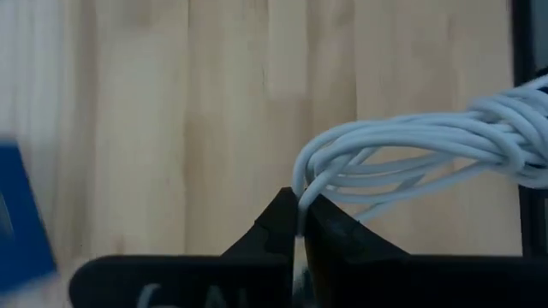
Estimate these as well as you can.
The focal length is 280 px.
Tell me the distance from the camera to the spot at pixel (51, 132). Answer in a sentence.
That's 32.3 centimetres.
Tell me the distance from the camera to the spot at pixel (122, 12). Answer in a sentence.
That's 32.5 centimetres.
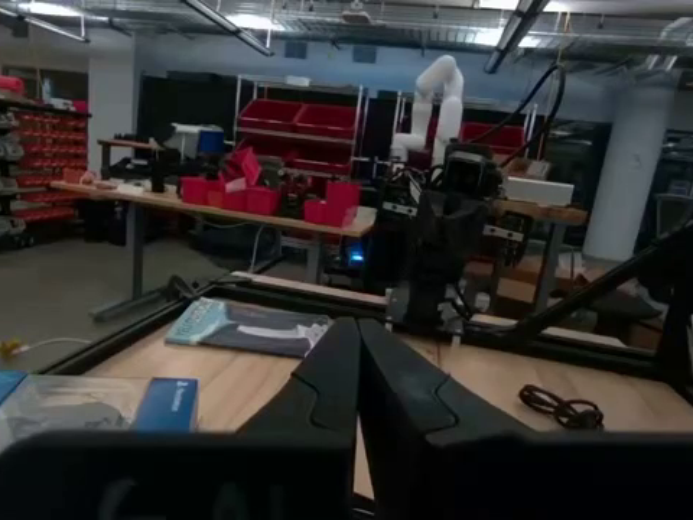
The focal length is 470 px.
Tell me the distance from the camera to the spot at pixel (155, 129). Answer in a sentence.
That's 435.1 centimetres.
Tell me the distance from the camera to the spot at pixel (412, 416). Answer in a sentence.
That's 6.5 centimetres.
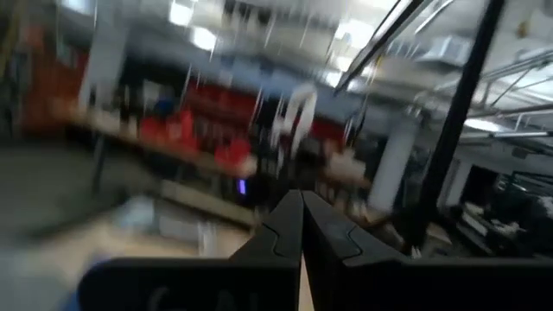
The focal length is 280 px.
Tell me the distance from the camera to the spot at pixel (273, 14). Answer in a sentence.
That's 349.4 centimetres.
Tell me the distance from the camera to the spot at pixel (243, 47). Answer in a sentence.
That's 384.2 centimetres.
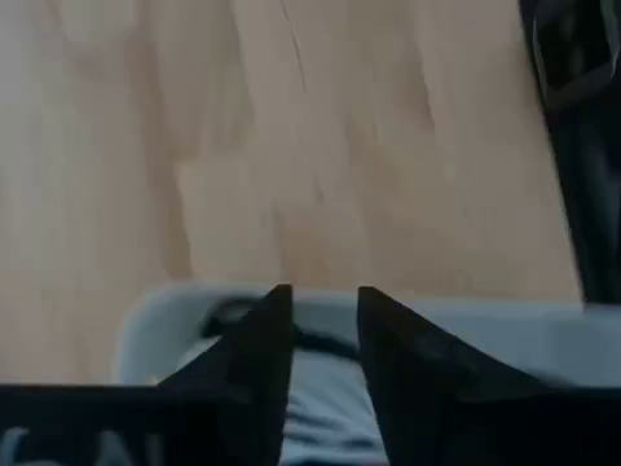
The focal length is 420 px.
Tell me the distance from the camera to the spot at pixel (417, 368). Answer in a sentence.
That's 7.0 centimetres.
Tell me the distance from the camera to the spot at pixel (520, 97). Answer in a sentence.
That's 23.4 centimetres.
